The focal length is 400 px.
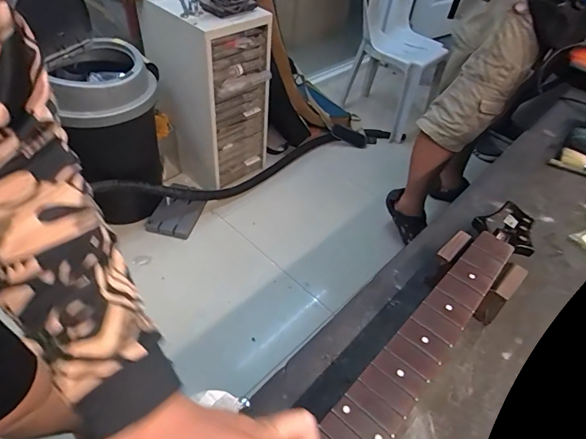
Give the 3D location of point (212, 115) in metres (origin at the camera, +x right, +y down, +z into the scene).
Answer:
(-0.292, -0.375, 1.447)

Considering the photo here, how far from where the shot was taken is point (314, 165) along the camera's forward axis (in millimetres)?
2003

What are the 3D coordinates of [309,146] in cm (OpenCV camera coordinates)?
(8.3, -37.7, 206.2)

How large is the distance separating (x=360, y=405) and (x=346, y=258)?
1.24m

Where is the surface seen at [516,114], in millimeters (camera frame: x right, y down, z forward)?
(1251, -590, 2231)

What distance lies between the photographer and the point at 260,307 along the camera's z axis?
138.5cm

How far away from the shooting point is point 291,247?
62.90 inches

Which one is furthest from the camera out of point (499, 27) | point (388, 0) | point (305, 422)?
point (388, 0)

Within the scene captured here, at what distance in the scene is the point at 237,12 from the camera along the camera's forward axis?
131.5 cm

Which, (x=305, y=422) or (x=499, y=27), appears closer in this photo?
(x=305, y=422)

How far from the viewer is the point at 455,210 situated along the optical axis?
668mm

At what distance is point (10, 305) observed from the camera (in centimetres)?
27.7

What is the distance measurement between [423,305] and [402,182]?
1.63 metres

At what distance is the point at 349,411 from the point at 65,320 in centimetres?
23.8

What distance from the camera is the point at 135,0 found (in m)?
1.39

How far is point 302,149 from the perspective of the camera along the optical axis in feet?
6.63

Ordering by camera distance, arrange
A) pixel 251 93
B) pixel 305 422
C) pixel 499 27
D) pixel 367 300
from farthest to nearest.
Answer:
pixel 251 93
pixel 499 27
pixel 367 300
pixel 305 422

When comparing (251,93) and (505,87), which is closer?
(505,87)

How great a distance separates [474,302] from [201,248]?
1228 millimetres

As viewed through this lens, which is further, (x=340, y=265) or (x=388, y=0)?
(x=388, y=0)

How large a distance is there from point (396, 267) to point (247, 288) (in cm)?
95.6

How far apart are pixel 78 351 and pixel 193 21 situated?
1238 millimetres

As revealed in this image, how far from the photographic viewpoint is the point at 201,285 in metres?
1.44
